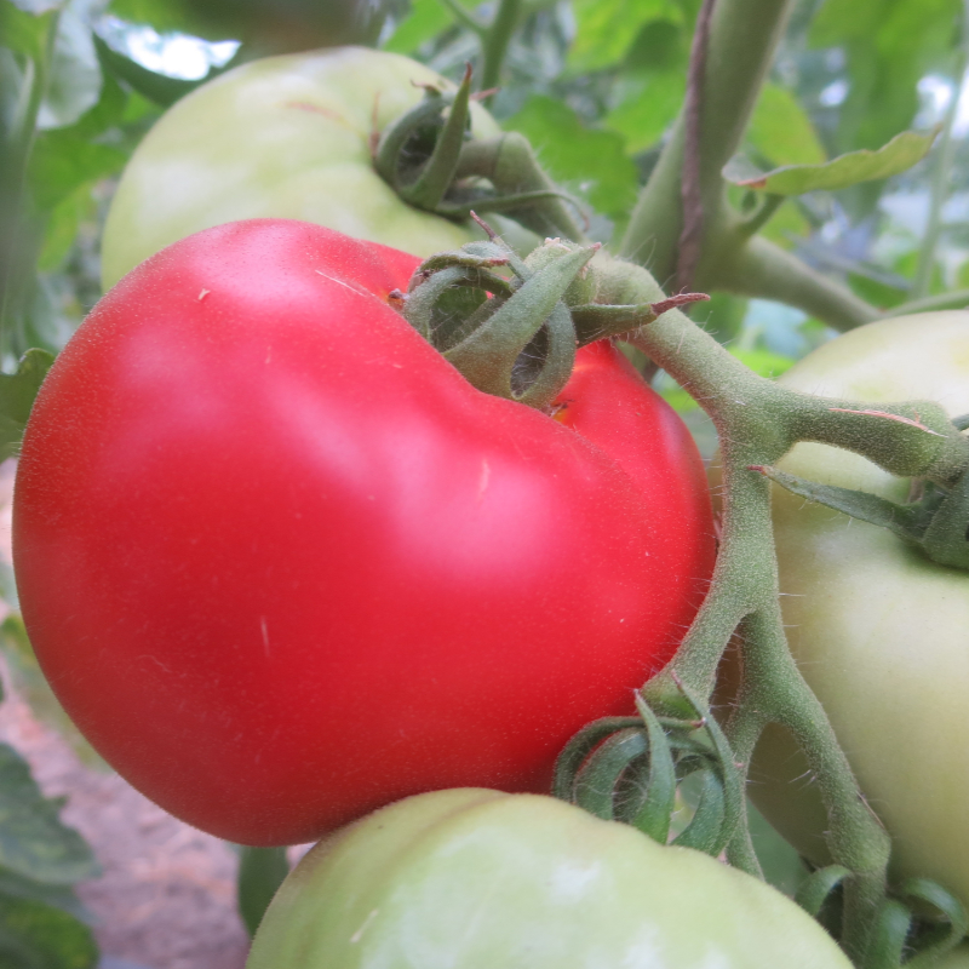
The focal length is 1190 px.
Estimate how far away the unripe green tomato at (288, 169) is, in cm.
17.7
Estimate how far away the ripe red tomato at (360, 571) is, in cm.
11.6
